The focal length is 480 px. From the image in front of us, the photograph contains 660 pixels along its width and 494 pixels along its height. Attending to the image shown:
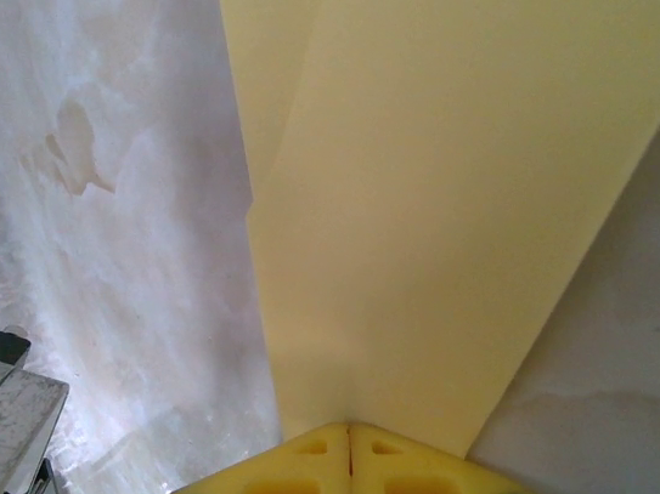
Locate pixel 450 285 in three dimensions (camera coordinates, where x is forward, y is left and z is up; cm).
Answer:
(6.8, -1.7, -0.6)

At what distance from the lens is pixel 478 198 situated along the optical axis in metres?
0.062

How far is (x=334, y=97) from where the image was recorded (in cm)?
7.3

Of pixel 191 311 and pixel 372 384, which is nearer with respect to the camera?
pixel 372 384

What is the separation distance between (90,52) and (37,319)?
184 mm

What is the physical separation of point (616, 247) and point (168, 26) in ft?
0.290

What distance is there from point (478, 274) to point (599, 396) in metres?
0.021

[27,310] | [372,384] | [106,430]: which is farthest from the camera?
[27,310]

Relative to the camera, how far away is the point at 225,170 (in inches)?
3.79

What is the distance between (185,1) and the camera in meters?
0.090

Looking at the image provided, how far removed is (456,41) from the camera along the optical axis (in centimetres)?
5.8

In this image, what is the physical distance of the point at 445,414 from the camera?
0.245ft

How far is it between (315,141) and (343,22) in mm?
18

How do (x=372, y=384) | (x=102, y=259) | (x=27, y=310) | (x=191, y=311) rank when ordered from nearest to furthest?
(x=372, y=384)
(x=191, y=311)
(x=102, y=259)
(x=27, y=310)

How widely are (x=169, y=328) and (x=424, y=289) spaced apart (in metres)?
0.092

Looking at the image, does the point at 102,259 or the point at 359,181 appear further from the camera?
the point at 102,259

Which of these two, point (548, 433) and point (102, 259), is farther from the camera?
point (102, 259)

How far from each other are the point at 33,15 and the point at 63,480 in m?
0.345

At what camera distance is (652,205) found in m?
0.047

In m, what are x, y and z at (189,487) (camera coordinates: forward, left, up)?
(0.067, 0.020, -0.034)

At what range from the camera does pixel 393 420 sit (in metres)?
0.083

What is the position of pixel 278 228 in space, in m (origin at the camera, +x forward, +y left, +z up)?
(0.090, 0.009, 0.003)

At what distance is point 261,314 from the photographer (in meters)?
0.102
